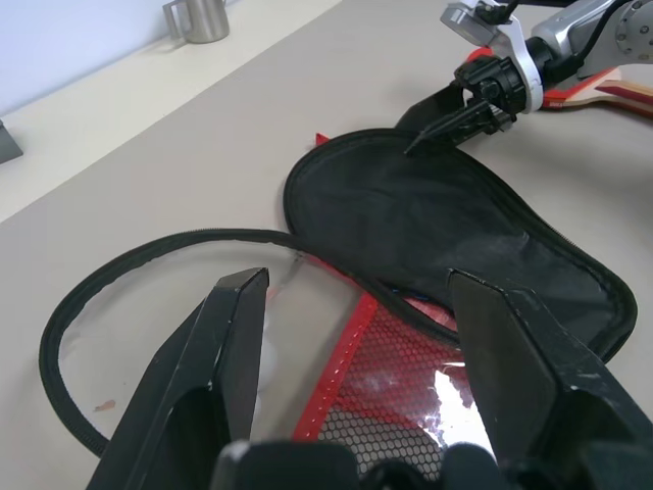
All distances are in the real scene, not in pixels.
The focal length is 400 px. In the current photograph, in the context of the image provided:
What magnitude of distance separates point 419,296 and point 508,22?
0.226m

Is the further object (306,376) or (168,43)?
(168,43)

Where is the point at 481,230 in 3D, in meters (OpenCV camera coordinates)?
(0.115, -0.013, 0.293)

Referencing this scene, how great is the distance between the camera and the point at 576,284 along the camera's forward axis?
25.3 centimetres

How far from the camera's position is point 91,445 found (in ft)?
0.577

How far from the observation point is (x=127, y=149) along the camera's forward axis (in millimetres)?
411

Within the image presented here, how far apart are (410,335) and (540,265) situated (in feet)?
0.343

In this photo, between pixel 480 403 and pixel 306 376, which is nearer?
pixel 480 403

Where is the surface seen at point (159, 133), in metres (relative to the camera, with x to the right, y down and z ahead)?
(-0.176, -0.122, 0.429)

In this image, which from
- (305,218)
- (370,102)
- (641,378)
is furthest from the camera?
(370,102)

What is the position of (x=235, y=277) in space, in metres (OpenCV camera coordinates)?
(-0.019, 0.006, 0.087)

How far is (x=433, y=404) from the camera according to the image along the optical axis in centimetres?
21.3

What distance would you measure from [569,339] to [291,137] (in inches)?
14.29

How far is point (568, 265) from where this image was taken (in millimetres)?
263

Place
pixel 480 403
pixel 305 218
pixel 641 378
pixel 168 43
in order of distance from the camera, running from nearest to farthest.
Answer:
pixel 480 403, pixel 641 378, pixel 305 218, pixel 168 43

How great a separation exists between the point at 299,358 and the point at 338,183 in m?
0.154

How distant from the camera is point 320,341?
247 millimetres

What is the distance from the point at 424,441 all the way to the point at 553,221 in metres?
0.202

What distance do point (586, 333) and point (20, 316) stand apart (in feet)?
1.170

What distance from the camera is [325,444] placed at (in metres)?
0.055

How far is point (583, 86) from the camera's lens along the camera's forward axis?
0.418m

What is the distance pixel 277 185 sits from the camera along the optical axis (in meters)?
0.350

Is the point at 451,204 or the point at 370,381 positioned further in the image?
the point at 451,204
